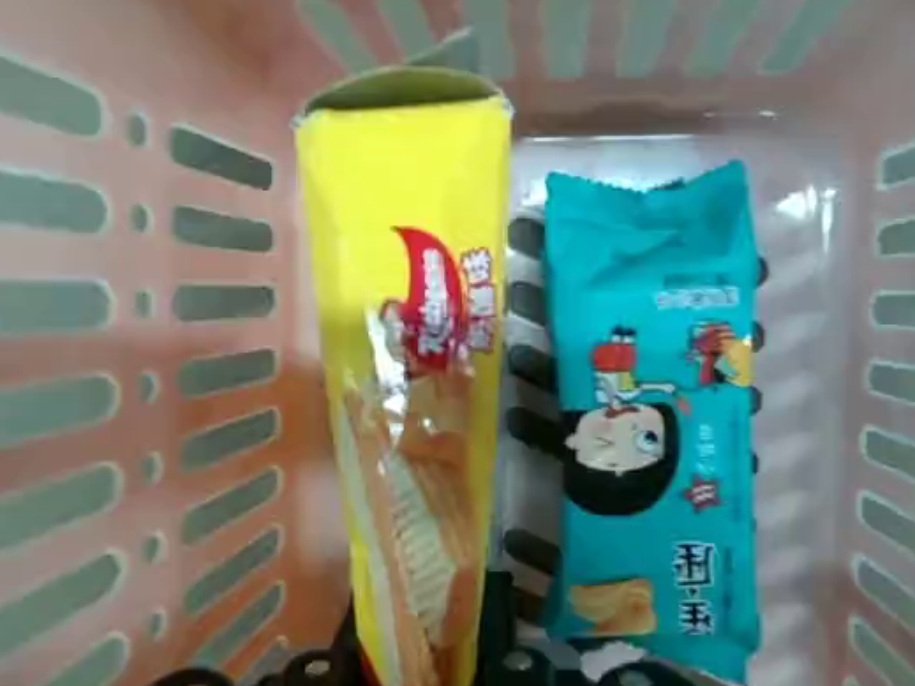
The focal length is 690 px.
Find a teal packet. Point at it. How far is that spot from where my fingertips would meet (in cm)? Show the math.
Where the fingertips would meet: pixel (439, 602), depth: about 15.6 cm
Teal packet: pixel (653, 272), depth: about 16.1 cm
Ahead = object depth - fingertip depth = 16.1 - 15.6 = 0.5 cm
Right of the fingertips: about 5.0 cm
Down from the fingertips: about -7.6 cm
Distance = sqrt(ahead^2 + right^2 + down^2) = sqrt(0.5^2 + 5.0^2 + (-7.6)^2) = 9.1 cm
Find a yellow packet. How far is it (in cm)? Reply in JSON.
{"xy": [406, 147], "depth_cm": 10.2}
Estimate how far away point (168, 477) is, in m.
0.14
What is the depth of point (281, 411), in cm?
19.2
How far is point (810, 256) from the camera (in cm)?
18.6
